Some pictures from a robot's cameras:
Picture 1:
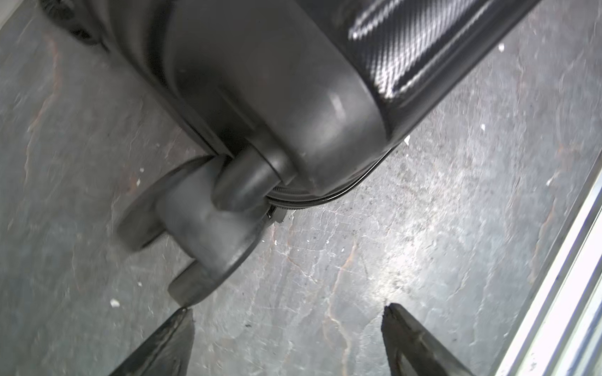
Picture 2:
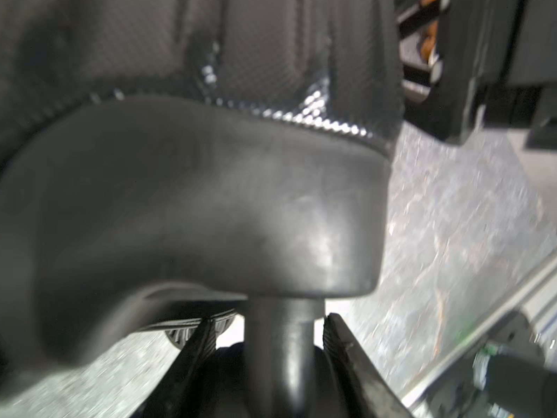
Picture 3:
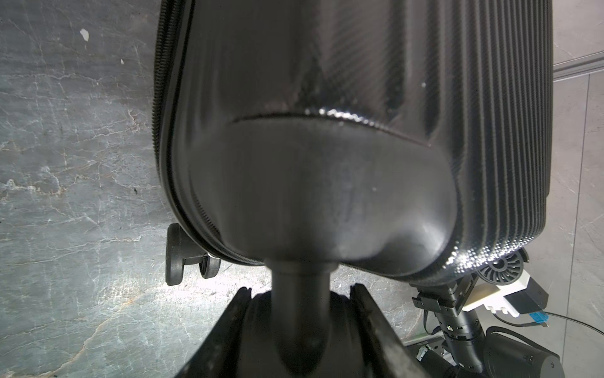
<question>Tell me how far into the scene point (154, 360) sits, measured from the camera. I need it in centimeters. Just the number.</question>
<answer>25.3</answer>
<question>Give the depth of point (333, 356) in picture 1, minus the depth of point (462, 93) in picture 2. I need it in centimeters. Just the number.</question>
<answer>17.5</answer>
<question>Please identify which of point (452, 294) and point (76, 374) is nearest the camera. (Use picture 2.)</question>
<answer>point (76, 374)</answer>
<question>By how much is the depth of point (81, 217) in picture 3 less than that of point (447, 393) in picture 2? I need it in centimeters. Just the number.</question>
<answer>6.4</answer>
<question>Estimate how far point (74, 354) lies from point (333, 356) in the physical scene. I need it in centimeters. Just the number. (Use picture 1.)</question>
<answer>28.8</answer>
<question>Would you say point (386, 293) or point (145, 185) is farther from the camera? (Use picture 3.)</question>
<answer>point (386, 293)</answer>
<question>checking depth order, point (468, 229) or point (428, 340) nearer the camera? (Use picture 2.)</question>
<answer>point (428, 340)</answer>
